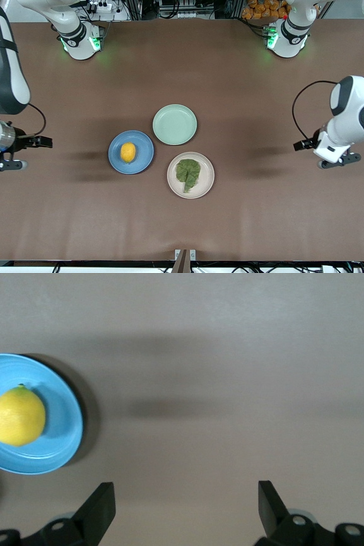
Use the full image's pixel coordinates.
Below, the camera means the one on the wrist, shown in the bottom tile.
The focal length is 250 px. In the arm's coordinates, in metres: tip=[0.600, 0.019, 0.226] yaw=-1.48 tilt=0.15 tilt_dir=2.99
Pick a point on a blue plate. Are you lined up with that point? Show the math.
Blue plate: at (65, 432)
Spot straight below the gripper: (200, 396)
Offset right in the image ≈ -0.219 m
Offset up in the image ≈ -0.058 m
Image right, in the arm's axes = (cos(yaw), sin(yaw)) = (cos(-1.48), sin(-1.48)) = (0.091, -0.996)
Image up, in the arm's axes = (-sin(yaw), cos(yaw)) = (0.996, 0.091)
Move = offset right × image right + offset up × image up = -0.219 × (0.091, -0.996) + (-0.058) × (0.996, 0.091) = (-0.078, 0.213) m
Goal = tip + move = (0.600, 0.019) + (-0.078, 0.213) = (0.522, 0.232) m
Length of the move = √((-0.078)² + 0.213²) = 0.227 m
Lined up (within 0.02 m)? 0.227 ≥ 0.02, so no
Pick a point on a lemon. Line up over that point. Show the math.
Lemon: at (21, 417)
Spot straight below the gripper: (200, 396)
Offset right in the image ≈ -0.247 m
Offset up in the image ≈ -0.014 m
Image right, in the arm's axes = (cos(yaw), sin(yaw)) = (cos(-1.48), sin(-1.48)) = (0.091, -0.996)
Image up, in the arm's axes = (-sin(yaw), cos(yaw)) = (0.996, 0.091)
Move = offset right × image right + offset up × image up = -0.247 × (0.091, -0.996) + (-0.014) × (0.996, 0.091) = (-0.036, 0.245) m
Goal = tip + move = (0.600, 0.019) + (-0.036, 0.245) = (0.564, 0.264) m
Length of the move = √((-0.036)² + 0.245²) = 0.248 m
Lined up before moving (within 0.02 m)? 0.248 ≥ 0.02, so no
